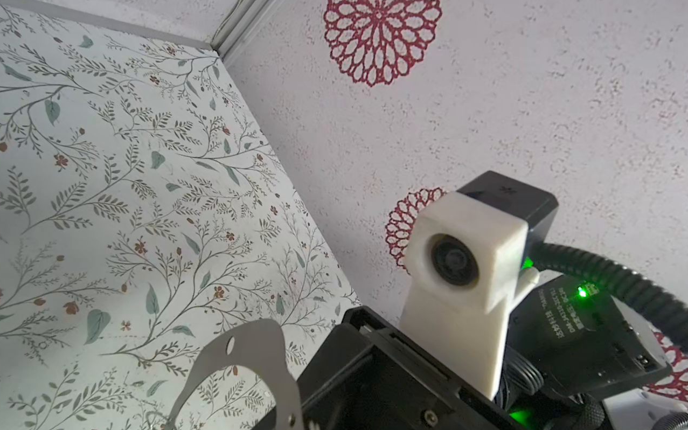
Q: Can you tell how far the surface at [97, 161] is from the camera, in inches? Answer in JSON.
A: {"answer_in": 15.7}
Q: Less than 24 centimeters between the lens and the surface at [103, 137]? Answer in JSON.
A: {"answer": false}
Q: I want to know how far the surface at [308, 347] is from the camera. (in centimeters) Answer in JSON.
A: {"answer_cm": 52.7}
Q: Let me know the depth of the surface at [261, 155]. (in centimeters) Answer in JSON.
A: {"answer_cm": 67.5}
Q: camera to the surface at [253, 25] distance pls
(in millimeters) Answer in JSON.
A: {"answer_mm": 747}
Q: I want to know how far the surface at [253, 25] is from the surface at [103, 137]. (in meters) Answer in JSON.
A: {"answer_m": 0.432}
